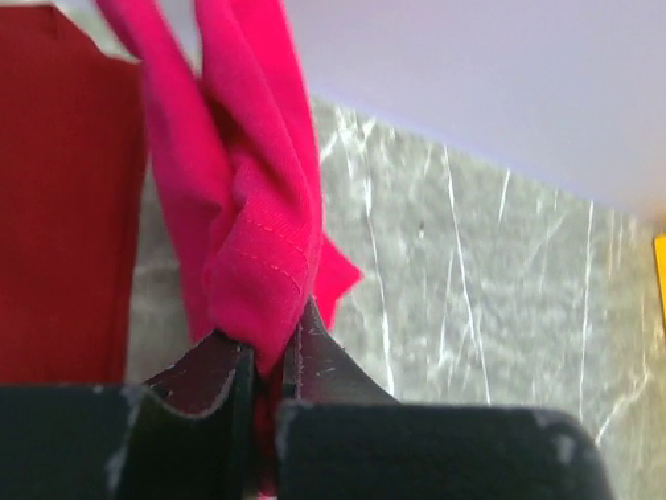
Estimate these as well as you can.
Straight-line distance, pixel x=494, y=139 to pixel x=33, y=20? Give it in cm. My estimate is 38.7 cm.
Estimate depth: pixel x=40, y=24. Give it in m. I'd say 0.286 m.
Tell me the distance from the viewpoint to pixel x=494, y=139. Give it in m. 0.492 m.
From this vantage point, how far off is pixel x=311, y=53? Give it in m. I'd estimate 0.370 m.
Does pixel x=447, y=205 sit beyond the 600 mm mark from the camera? no
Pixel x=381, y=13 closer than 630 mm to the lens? yes
